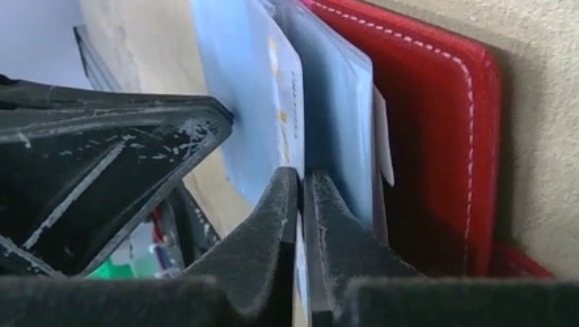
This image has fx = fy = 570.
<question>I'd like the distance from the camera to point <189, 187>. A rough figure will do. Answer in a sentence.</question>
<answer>The distance between the lens and point <189, 187> is 38 cm.</answer>
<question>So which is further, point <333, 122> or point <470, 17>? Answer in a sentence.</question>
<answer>Of point <333, 122> and point <470, 17>, the more remote from the camera is point <333, 122>.</answer>
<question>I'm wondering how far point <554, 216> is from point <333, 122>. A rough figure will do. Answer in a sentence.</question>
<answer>Taking depth into account, point <333, 122> and point <554, 216> are 5 cm apart.</answer>
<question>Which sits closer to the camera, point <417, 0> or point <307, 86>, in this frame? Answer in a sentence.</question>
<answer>Looking at point <417, 0> and point <307, 86>, what sits nearer the lens is point <417, 0>.</answer>
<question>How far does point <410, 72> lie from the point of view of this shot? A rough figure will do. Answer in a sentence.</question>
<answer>In camera coordinates, point <410, 72> has a depth of 11 cm.</answer>
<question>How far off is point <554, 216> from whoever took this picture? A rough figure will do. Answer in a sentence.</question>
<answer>From the lens, point <554, 216> is about 10 cm away.</answer>
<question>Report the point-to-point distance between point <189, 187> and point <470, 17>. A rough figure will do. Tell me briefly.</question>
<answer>Straight-line distance, point <189, 187> to point <470, 17>: 30 cm.</answer>
